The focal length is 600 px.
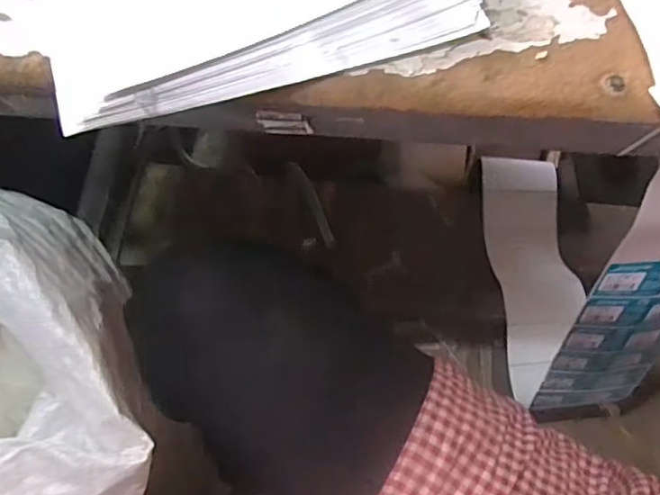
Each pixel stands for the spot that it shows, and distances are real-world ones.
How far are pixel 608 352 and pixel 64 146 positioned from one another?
0.70m

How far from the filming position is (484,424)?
0.40 m

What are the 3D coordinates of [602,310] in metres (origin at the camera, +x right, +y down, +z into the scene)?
(0.234, 0.053, 0.504)

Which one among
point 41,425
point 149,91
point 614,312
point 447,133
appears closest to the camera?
point 149,91

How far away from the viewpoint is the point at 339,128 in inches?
14.51

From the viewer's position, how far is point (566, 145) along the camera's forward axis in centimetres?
35.9

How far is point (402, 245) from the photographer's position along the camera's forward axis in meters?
0.91

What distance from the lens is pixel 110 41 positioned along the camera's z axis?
1.136ft

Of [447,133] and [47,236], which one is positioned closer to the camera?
[447,133]

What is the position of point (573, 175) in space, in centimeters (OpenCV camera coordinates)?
(40.3, -11.9, 96.4)

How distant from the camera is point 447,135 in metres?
0.37

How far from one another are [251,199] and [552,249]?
467mm

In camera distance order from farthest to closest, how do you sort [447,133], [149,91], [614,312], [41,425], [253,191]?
[253,191]
[614,312]
[41,425]
[447,133]
[149,91]

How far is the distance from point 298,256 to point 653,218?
1.902 feet

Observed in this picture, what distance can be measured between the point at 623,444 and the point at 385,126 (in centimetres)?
66.5

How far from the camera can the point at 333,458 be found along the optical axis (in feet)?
2.82

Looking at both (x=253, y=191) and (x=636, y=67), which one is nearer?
(x=636, y=67)

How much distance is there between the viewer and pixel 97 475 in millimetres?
416

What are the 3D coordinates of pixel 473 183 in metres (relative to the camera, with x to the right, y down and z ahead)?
(0.238, -0.107, 0.977)

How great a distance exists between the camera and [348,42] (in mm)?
335

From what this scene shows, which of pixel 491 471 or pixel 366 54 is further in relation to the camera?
pixel 491 471

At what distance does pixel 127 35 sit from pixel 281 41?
0.293ft

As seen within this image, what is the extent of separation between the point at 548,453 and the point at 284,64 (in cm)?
31.1
